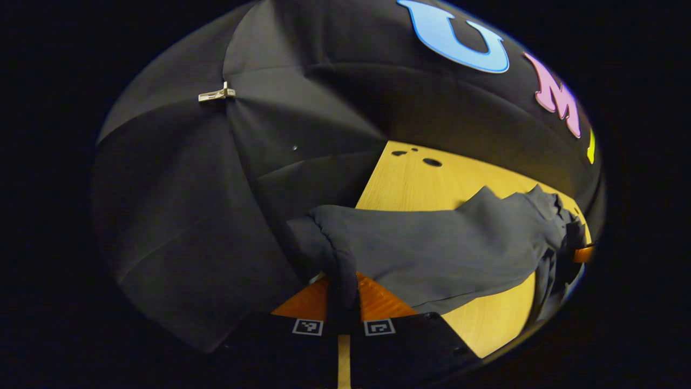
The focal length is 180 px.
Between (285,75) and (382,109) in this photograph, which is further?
(382,109)

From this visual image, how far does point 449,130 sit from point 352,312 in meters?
0.545

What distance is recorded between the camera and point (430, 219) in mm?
221

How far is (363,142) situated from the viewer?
49.9 cm

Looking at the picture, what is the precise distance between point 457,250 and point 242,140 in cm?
50.7

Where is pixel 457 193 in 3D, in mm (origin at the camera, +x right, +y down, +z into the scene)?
(228, -13, 294)

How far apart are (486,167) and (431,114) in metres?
0.261

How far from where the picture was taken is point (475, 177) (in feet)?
1.154

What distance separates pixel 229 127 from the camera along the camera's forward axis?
12.82 inches

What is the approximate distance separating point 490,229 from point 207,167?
569mm

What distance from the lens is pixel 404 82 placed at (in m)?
0.331

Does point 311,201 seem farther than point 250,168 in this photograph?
Yes

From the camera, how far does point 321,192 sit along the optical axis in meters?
0.555

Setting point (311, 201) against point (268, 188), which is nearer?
point (268, 188)

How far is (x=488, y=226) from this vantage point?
192 mm

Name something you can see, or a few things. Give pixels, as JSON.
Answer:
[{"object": "metal clip", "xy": [217, 95]}]

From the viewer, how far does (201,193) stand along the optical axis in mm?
306

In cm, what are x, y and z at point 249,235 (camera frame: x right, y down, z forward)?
(-27.0, 11.7, 43.0)
